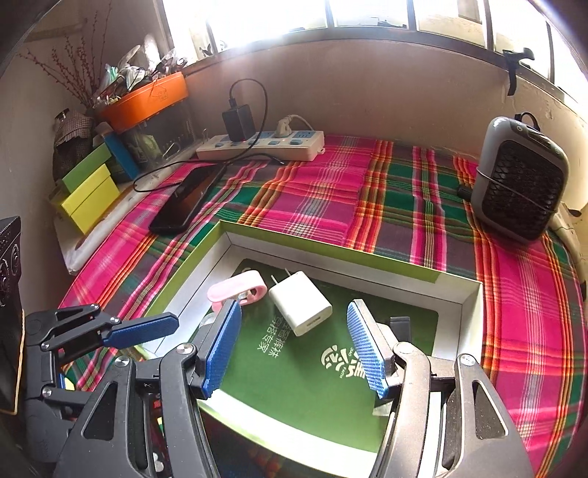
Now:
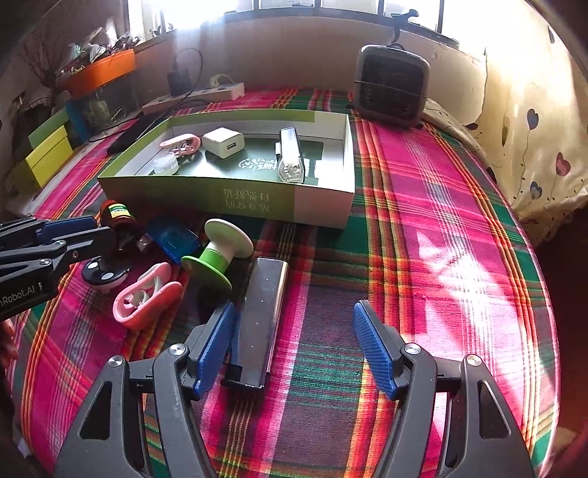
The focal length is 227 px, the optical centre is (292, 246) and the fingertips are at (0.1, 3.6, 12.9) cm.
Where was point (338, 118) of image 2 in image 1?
[466, 281]
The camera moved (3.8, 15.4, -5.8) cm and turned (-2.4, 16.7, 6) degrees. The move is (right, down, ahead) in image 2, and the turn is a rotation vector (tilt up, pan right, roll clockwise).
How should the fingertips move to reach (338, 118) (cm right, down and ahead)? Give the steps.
Same point in image 1: (466, 281)
Lens distortion: too large to triangulate
Depth ≈ 22.2 cm
Right of the camera ≈ 5.1 cm
Down from the camera ≈ -14.3 cm
Offset = (right, down, depth) - fingertips = (5.1, -14.3, 22.2) - (0.1, 3.6, 12.9) = (5.0, -17.9, 9.3) cm
Between the fingers? no
